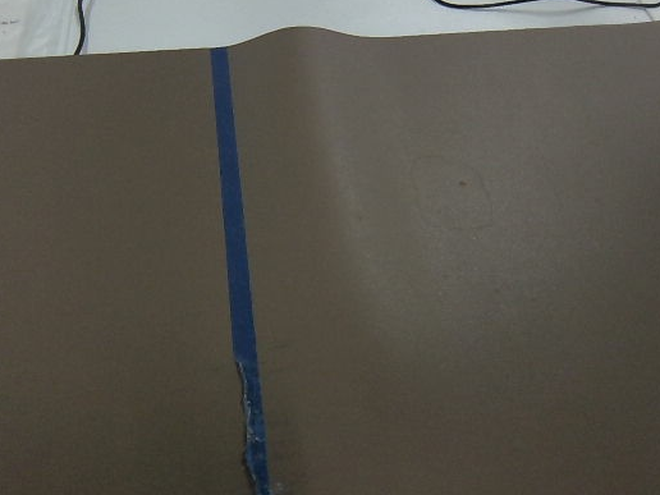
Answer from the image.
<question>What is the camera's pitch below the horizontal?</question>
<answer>59 degrees</answer>
